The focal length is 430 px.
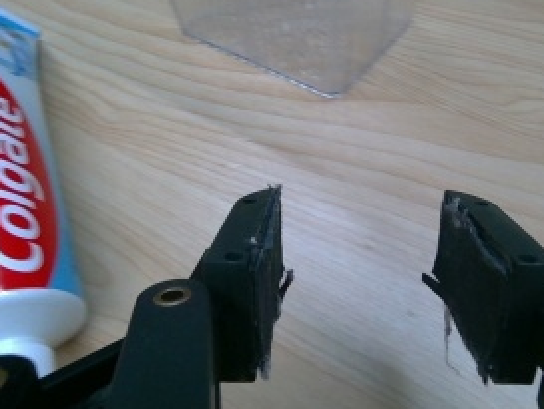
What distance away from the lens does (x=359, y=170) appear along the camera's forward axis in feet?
0.562

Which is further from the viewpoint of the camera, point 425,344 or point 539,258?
point 425,344

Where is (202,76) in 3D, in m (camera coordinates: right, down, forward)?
(-0.033, -0.061, 0.214)

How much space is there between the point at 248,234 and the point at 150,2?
219 mm

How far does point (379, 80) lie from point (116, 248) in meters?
0.135

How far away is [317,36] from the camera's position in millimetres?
175

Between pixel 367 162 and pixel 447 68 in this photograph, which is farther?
pixel 447 68

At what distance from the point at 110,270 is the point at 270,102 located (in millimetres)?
98

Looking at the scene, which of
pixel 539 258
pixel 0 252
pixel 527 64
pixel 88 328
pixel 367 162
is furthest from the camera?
pixel 527 64

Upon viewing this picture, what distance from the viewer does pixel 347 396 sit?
0.409ft

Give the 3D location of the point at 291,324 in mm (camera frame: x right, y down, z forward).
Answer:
(7, 39, 139)

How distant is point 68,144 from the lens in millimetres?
196

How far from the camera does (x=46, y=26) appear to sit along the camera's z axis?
25.0 cm

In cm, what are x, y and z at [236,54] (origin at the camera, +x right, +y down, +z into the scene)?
(-1.7, -7.4, 21.9)

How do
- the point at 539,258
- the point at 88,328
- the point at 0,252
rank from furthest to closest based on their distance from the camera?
the point at 88,328, the point at 0,252, the point at 539,258

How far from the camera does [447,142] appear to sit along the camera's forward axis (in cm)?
17.5

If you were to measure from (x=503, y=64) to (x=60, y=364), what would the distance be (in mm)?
220

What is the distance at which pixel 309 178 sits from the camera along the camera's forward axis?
17.2 cm

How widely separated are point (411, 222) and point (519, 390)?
64 mm

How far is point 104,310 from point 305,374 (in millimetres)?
70

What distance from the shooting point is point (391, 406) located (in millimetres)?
122

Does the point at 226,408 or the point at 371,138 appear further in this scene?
the point at 371,138

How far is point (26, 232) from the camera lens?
13.2cm
